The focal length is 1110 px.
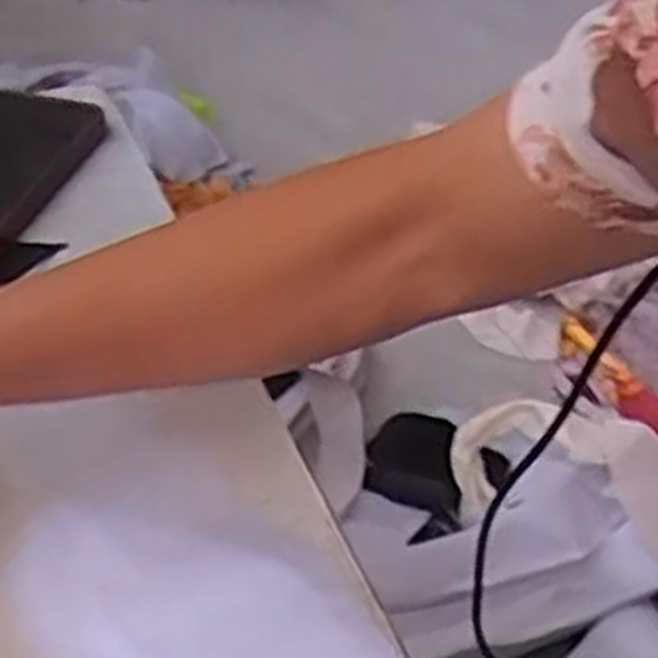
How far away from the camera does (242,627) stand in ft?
1.213

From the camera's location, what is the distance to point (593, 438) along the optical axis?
0.892m

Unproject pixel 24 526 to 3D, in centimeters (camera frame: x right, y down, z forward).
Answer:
(-11.1, 7.2, 40.4)

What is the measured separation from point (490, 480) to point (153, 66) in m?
0.730

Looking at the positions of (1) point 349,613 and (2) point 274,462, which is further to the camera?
(2) point 274,462

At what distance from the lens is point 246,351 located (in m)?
0.400

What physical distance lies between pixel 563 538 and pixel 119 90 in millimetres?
752

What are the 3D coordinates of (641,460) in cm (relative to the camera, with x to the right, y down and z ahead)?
(23.9, 10.1, 87.9)

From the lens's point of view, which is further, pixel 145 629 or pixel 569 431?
pixel 569 431

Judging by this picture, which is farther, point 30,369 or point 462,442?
point 462,442

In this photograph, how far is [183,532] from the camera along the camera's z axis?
16.02 inches

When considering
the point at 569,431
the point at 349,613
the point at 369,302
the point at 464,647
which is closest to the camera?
the point at 349,613

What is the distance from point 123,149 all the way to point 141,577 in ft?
0.927

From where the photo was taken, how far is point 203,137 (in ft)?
4.342

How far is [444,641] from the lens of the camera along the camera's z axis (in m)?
0.770

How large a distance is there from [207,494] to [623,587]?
0.483m

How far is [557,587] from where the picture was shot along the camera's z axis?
0.803 meters

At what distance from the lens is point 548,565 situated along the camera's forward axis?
0.815m

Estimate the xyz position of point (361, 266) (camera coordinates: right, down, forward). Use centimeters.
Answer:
(1.1, -2.2, 39.7)

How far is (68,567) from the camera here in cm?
39.2

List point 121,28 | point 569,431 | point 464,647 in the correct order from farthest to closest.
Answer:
point 121,28
point 569,431
point 464,647

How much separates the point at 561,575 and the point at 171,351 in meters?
0.505

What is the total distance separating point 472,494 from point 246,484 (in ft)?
1.663
